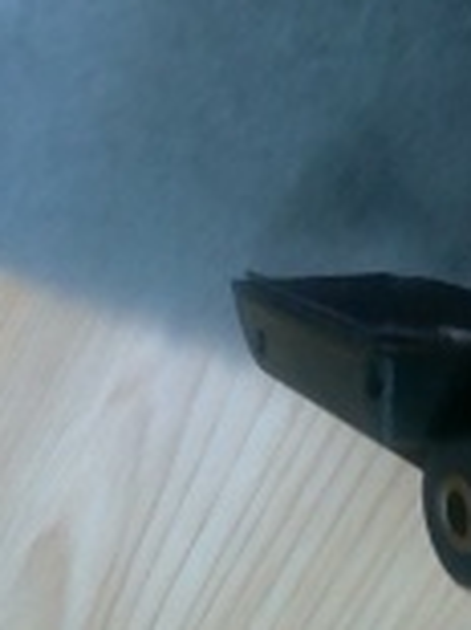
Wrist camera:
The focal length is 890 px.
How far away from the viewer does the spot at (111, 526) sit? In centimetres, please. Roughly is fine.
17 cm
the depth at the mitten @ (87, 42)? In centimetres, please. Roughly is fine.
12 cm
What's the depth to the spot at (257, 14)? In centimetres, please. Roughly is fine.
10 cm
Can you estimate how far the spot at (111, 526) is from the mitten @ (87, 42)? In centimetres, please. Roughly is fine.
9 cm
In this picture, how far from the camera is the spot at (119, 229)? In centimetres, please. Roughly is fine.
13 cm
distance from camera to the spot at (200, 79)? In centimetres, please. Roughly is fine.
11 cm
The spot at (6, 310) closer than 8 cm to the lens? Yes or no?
no
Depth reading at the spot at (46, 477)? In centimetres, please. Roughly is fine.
18 cm
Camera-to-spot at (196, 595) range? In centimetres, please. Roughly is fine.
17 cm
